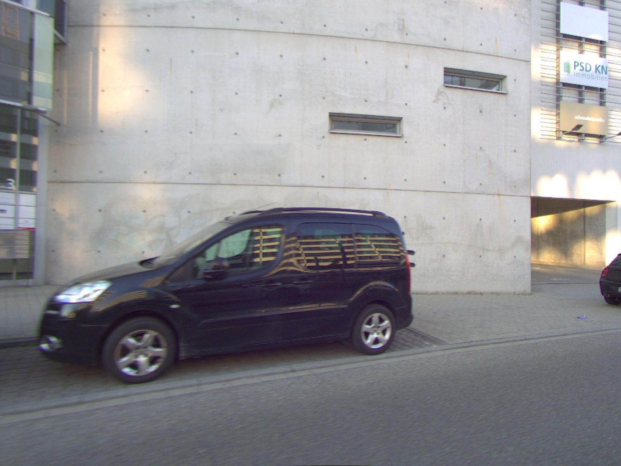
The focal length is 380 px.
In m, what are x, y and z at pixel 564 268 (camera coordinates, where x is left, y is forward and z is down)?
(-12.64, 18.26, 1.73)

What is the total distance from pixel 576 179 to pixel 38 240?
22.6 m

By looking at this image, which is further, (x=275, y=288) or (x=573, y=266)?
(x=573, y=266)

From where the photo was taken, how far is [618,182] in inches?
765

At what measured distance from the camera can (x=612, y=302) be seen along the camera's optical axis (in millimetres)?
9575

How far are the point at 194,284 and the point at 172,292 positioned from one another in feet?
0.73

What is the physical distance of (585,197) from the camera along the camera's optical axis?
746 inches

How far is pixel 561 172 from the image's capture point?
1864 centimetres

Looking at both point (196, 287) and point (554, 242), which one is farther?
point (554, 242)

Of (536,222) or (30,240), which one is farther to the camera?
(536,222)

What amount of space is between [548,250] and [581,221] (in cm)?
236

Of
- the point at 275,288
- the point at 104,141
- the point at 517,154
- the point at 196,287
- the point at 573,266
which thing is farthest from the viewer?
the point at 573,266

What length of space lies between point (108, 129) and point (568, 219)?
75.3 ft

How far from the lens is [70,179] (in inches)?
413

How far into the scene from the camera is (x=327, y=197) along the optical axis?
34.0 feet

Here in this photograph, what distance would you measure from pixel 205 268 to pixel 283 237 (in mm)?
962

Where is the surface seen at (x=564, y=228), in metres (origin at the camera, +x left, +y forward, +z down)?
(-14.80, 21.32, -0.25)

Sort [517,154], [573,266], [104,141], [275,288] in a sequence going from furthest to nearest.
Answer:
[573,266] → [517,154] → [104,141] → [275,288]

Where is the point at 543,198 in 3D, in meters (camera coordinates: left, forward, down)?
(-14.08, 22.22, -1.98)

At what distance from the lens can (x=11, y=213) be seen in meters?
10.2

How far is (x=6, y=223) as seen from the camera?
1010 centimetres

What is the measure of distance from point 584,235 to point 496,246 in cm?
1368

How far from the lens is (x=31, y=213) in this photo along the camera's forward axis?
34.2ft
